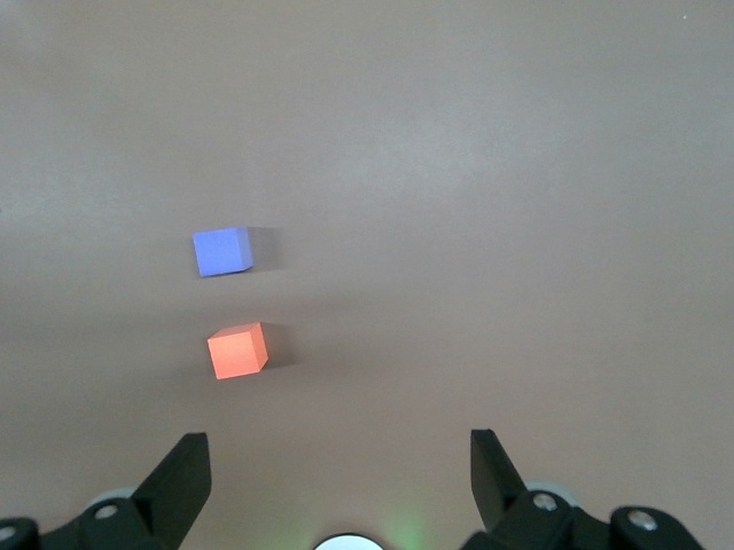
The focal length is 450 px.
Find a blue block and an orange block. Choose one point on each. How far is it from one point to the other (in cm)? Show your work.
Blue block: pixel (223, 249), depth ≈ 60.2 cm
Orange block: pixel (237, 350), depth ≈ 62.4 cm
Difference across the image ≈ 14.1 cm
Depth difference = 62.4 − 60.2 = 2.2 cm
Straight-line distance = √(difference across the image² + depth difference²) = √(14.1² + 2.2²) = 14.3 cm
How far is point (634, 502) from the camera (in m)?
0.734
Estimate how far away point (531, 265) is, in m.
0.675
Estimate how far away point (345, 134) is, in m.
0.645
